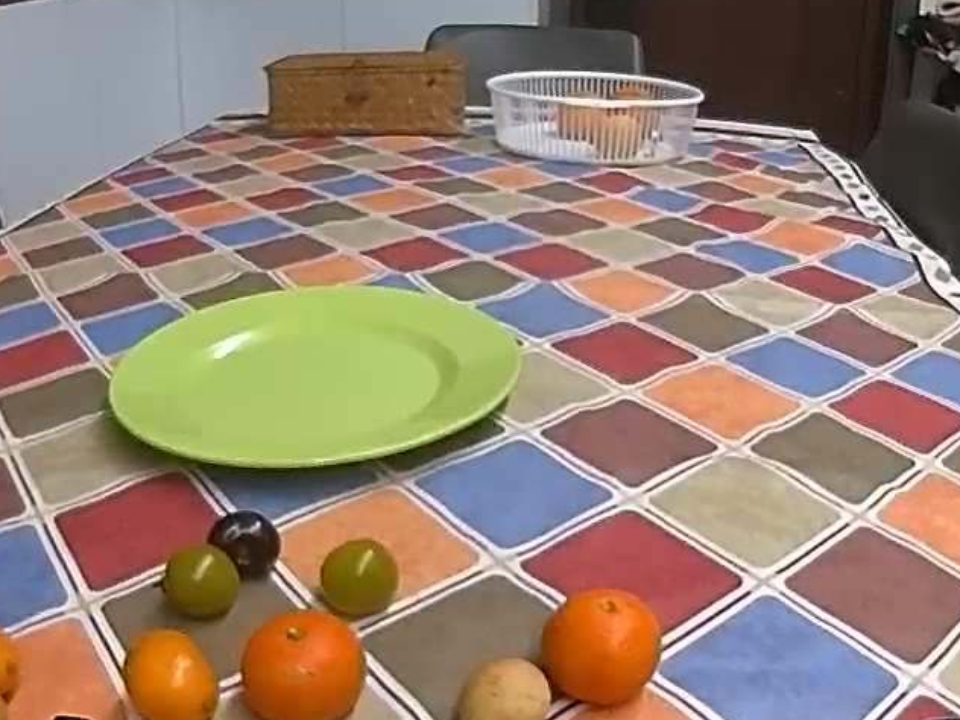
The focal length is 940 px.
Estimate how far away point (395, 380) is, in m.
0.509
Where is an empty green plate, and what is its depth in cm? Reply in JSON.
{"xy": [313, 375], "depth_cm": 51.2}
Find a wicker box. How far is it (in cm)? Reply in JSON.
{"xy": [363, 91], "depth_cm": 112.8}
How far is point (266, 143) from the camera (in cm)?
112.2
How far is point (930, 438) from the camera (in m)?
0.480
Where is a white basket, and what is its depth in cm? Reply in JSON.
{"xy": [594, 114], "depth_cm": 99.4}
